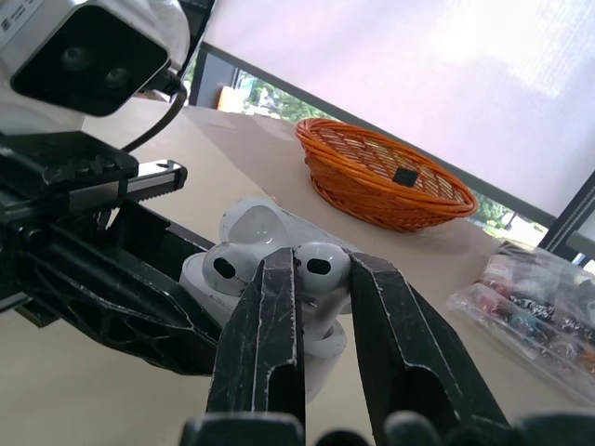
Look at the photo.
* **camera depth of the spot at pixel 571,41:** 63.0 centimetres
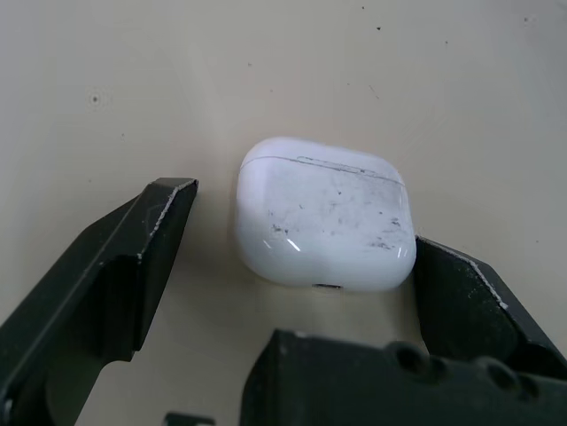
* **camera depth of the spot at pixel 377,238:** 8.7 centimetres
